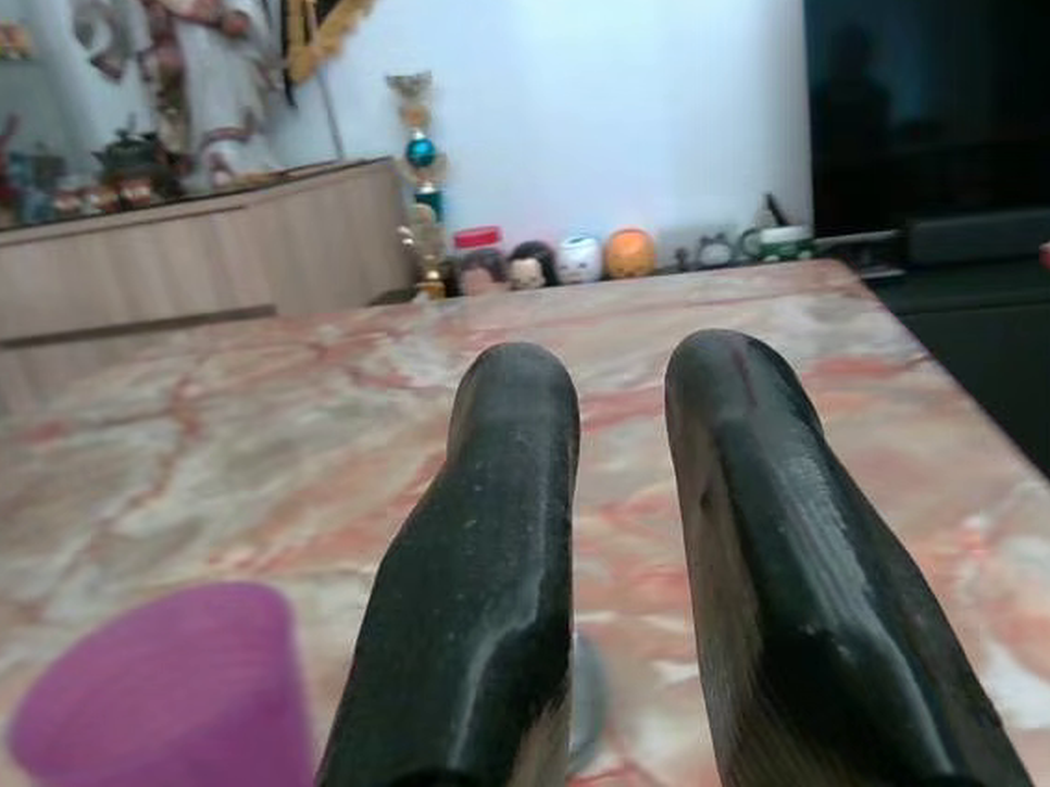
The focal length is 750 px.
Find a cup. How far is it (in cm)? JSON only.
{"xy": [160, 695], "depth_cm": 21.7}
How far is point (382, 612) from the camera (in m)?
0.06
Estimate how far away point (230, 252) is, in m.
1.09
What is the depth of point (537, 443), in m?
0.08
